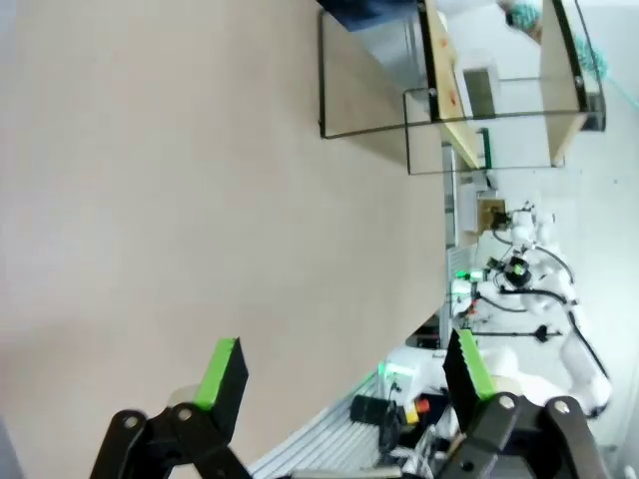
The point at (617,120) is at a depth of 2.41 meters.
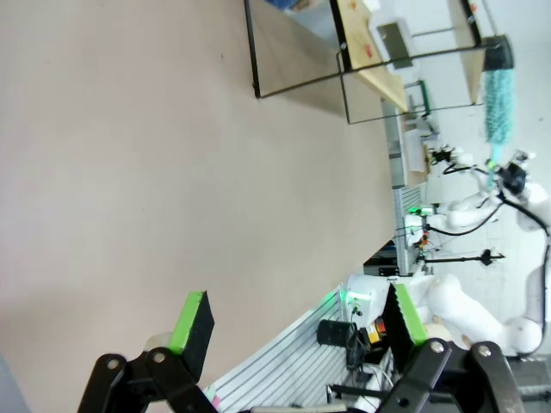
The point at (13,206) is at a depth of 0.19 meters.
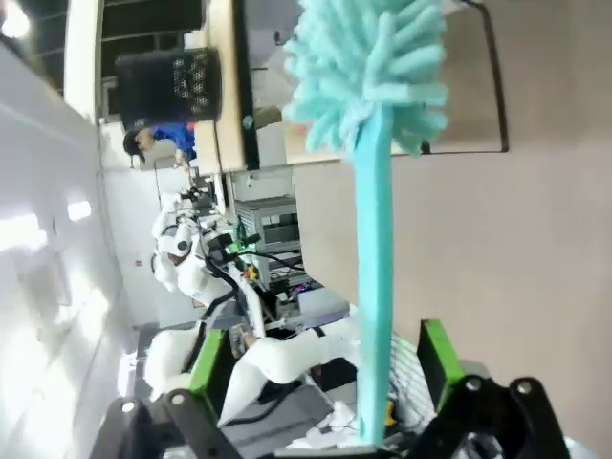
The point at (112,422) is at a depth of 0.08 meters.
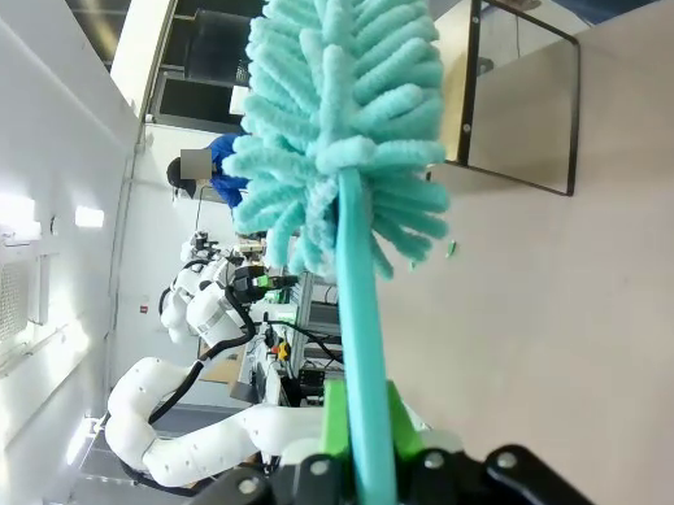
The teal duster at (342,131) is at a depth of 0.15 meters.
